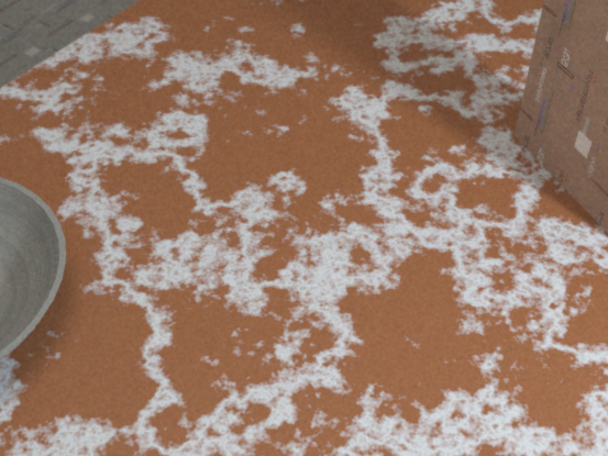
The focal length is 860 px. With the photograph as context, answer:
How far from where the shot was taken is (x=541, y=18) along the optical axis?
45.2 cm

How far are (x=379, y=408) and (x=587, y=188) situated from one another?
17.5cm

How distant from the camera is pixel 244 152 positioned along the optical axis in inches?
19.91

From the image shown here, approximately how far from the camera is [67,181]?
0.49 meters

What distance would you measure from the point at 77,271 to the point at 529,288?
0.23m

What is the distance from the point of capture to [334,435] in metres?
0.38

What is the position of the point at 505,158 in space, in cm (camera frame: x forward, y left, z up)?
(50.0, -11.8, 4.1)

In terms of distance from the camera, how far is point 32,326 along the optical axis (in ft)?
1.26

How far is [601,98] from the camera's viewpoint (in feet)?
1.40

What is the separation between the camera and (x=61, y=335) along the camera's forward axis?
0.42 m

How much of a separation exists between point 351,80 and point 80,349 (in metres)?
0.25

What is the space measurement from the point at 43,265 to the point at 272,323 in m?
0.12

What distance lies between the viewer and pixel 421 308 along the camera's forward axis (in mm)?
425

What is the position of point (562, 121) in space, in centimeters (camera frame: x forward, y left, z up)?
(46.4, -14.1, 5.8)

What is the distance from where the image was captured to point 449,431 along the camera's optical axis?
379 millimetres

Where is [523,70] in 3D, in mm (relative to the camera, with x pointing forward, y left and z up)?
(559, -145, 103)
